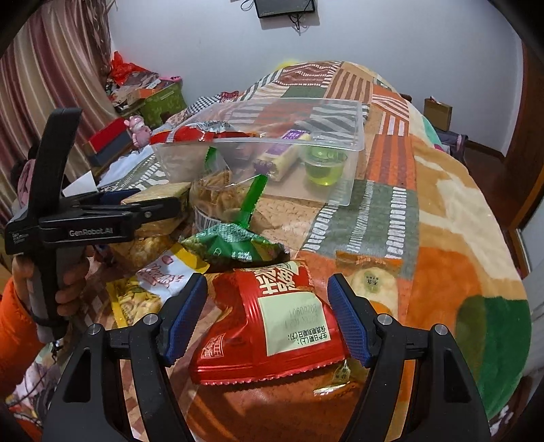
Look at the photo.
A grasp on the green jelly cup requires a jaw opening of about 36 mm.
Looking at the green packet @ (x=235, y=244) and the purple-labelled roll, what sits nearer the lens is the green packet.
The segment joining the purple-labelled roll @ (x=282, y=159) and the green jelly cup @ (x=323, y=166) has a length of 40 mm.
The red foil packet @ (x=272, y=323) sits 95 mm from the camera.
